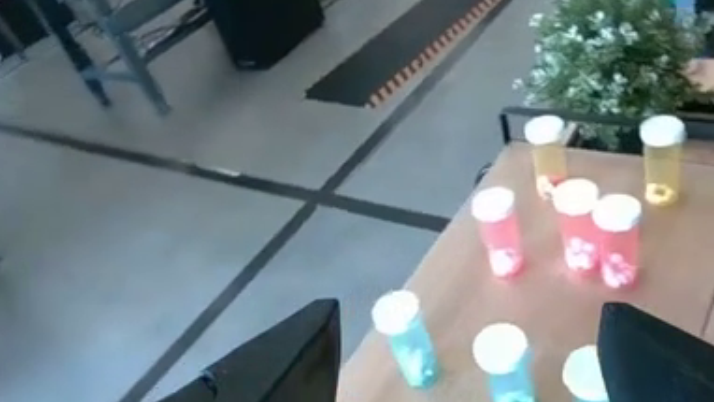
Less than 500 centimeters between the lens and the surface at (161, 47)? Yes.
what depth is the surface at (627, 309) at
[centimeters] 9.5 centimeters.
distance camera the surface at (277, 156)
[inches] 105.2 inches.
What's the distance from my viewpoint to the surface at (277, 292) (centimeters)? 198.5 centimeters.
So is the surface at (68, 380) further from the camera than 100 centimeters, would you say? Yes.
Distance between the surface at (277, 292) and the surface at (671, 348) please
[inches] 76.7 inches.
